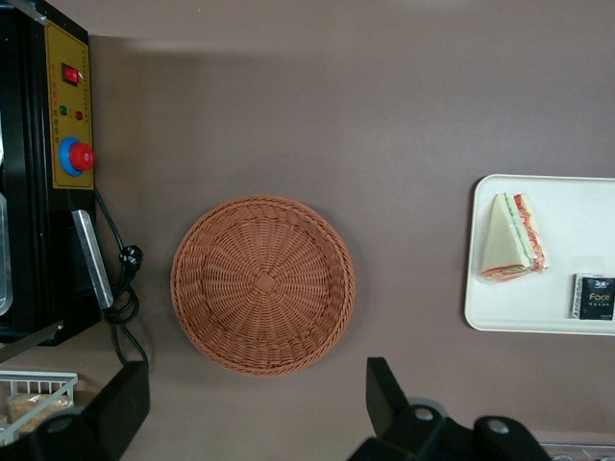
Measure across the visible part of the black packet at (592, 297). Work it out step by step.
Actual span: about 7.6 cm
Endpoints: (592, 320), (594, 275)
Span in pixels = sqrt((594 - 592)^2 + (320 - 275)^2) = 45 px
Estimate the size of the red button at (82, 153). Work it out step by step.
Actual span: about 4.2 cm
Endpoints: (82, 142), (82, 170)
Span in pixels = 170 - 142 = 28 px
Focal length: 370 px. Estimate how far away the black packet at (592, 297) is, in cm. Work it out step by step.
Depth = focal length * actual span / span in pixels = 370 * 7.6 / 45 = 62.5 cm
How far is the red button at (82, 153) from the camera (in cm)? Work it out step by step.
Depth = focal length * actual span / span in pixels = 370 * 4.2 / 28 = 55.5 cm
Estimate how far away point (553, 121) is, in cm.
60.4
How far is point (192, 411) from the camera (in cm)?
67.6
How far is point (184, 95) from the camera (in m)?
0.616
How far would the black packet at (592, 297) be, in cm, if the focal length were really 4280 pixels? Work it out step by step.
Depth = focal length * actual span / span in pixels = 4280 * 7.6 / 45 = 722.8 cm
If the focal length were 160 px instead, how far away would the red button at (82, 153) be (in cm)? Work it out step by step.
Depth = focal length * actual span / span in pixels = 160 * 4.2 / 28 = 24.0 cm
